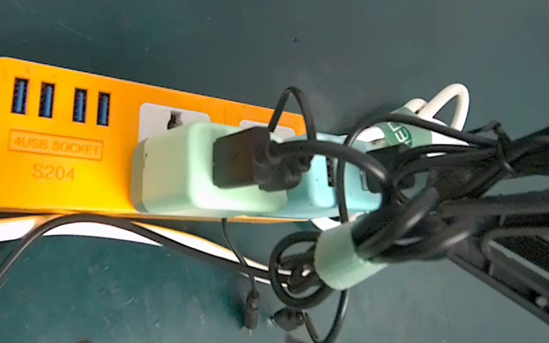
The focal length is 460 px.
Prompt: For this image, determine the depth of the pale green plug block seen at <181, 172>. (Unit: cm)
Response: 14.1 cm.

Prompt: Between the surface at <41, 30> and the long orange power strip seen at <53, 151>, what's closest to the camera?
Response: The long orange power strip seen at <53, 151>.

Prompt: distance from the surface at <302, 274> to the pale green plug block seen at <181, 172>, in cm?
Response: 5.0 cm.

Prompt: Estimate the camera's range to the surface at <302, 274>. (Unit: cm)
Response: 15.7 cm.

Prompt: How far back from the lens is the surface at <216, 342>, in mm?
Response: 222 mm.

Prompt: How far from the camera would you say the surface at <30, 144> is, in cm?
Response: 14.5 cm.

